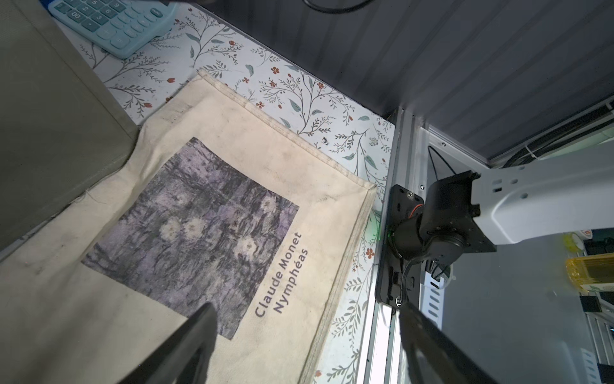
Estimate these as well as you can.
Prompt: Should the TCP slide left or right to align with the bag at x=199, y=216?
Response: left

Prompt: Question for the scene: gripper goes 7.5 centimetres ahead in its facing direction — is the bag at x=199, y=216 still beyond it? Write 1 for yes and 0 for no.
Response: 1

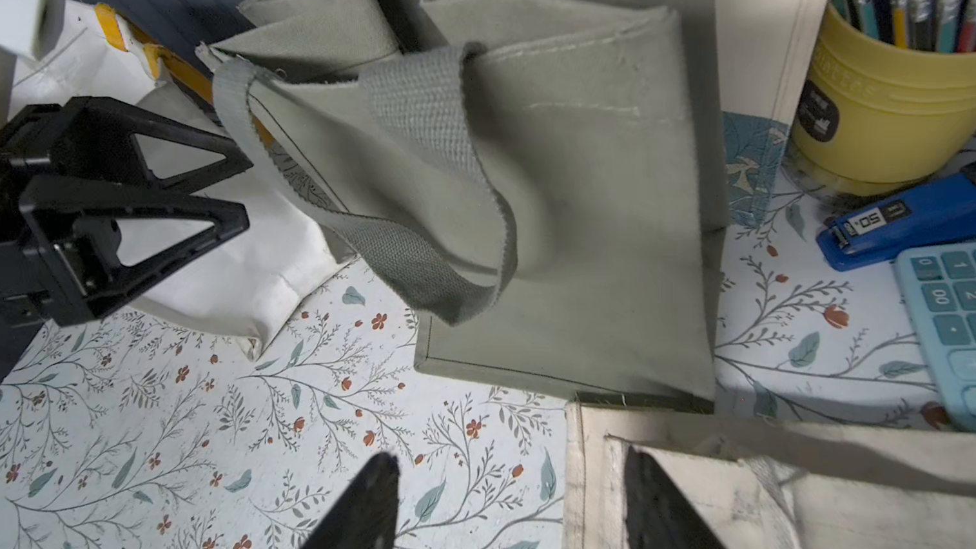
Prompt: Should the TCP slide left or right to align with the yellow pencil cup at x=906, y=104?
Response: right

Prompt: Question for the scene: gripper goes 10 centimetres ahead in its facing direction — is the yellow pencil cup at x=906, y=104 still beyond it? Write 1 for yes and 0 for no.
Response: 1

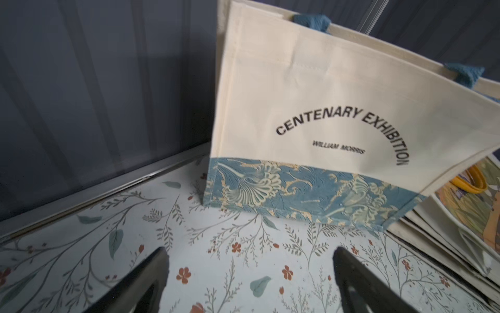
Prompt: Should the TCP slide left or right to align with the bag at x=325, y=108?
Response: right

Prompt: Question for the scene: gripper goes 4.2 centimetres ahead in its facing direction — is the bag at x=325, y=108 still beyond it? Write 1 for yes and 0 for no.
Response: 1

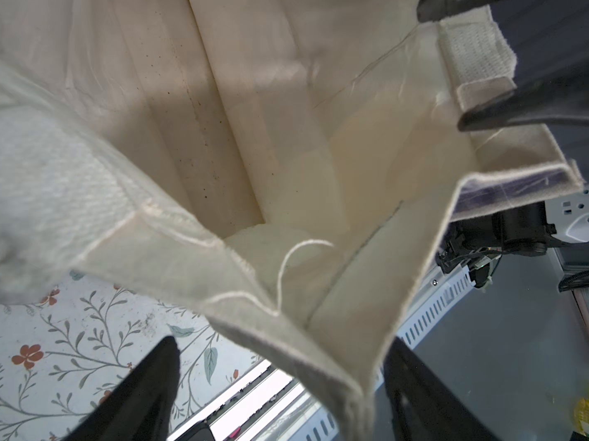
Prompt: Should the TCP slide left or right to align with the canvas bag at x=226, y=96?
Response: left

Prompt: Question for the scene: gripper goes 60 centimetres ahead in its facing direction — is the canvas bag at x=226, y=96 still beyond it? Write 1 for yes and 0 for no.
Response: 0

